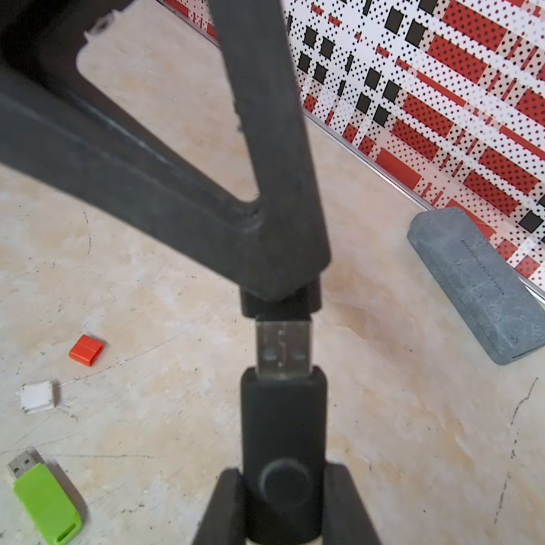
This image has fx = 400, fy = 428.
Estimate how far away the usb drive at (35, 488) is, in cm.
23.3
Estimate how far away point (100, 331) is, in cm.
30.2
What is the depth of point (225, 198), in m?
0.073
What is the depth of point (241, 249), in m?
0.070
